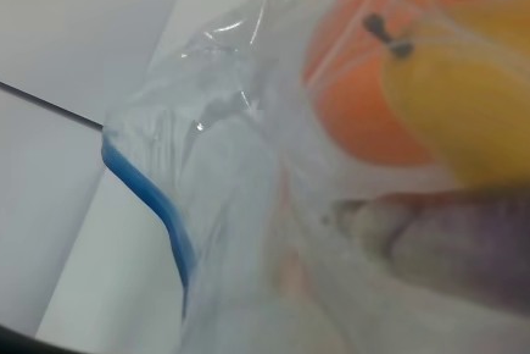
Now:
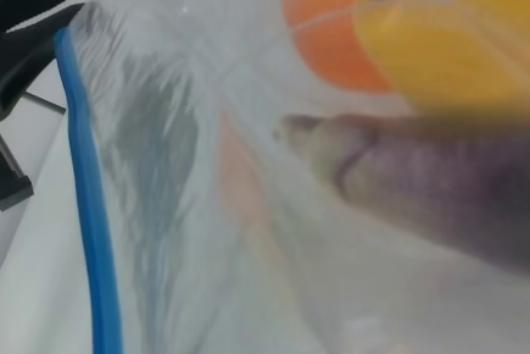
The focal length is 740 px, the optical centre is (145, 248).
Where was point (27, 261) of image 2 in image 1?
[80, 291]
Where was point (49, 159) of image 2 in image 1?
[103, 185]
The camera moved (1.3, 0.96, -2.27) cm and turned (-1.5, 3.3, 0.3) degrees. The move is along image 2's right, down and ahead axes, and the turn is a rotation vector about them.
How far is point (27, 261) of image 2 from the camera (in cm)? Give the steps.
Same point in image 1: (80, 291)
Lens distortion: small
Corrected for the turn = (80, 291) rotated by (1.5, -3.3, -0.3) degrees = (37, 272)
Disparity in y = 272 - 261 = 11 px
Pixels from centre = 272 - 248 = 24 px
Depth = (focal length * move down - pixels from centre * move ahead) / disparity = (740 * 0.96 - 24 * (-2.27)) / 11 = (710.4 - (-54.48)) / 11 = 764.88 / 11 = 69.5 cm
